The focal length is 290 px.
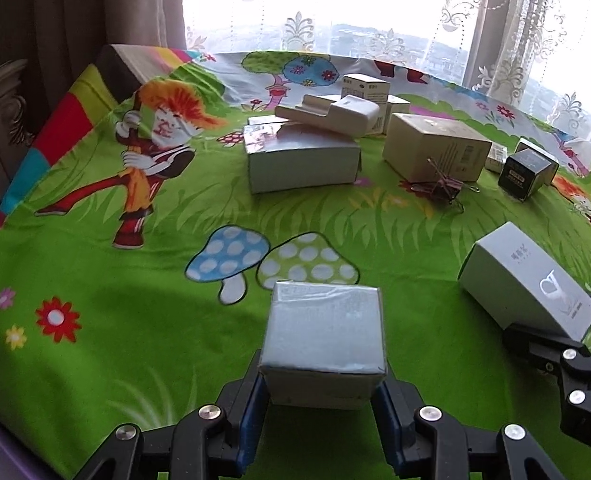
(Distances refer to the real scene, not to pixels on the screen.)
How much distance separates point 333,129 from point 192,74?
280mm

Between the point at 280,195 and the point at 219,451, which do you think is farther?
the point at 280,195

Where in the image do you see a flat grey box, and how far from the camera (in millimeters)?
[302, 161], 219 millimeters

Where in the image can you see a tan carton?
(437, 150)

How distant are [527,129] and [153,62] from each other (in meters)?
0.664

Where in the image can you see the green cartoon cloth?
[86, 294]

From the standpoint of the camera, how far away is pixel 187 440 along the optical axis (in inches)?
2.35

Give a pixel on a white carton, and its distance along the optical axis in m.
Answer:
[333,114], 0.224 m

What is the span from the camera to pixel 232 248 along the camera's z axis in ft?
0.602

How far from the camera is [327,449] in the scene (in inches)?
3.85

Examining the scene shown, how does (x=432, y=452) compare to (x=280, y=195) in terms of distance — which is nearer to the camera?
(x=432, y=452)

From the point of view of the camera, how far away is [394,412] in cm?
7.2

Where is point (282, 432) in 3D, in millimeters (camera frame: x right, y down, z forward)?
(-7, 80, 104)

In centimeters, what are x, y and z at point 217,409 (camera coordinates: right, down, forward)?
(-2.4, 4.9, 7.4)

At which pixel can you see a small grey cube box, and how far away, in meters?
(323, 332), 0.089 meters

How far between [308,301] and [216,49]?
59.8cm

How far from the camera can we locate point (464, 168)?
0.250 metres

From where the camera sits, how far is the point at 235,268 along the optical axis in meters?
0.171

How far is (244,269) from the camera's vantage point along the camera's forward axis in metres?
0.170

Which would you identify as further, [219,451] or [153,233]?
[153,233]

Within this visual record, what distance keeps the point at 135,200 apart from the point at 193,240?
0.086 metres

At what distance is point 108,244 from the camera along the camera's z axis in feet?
0.601
